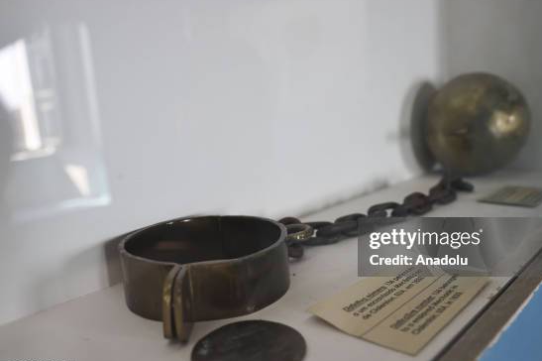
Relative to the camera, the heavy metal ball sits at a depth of 100.2 centimetres.
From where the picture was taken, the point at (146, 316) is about 68.9 centimetres away.
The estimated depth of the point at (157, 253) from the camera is 75.2 centimetres.
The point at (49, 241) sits 71.3 centimetres from the camera.
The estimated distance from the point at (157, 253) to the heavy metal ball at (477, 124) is 44.1 centimetres.
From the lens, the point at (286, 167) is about 90.4 centimetres away.
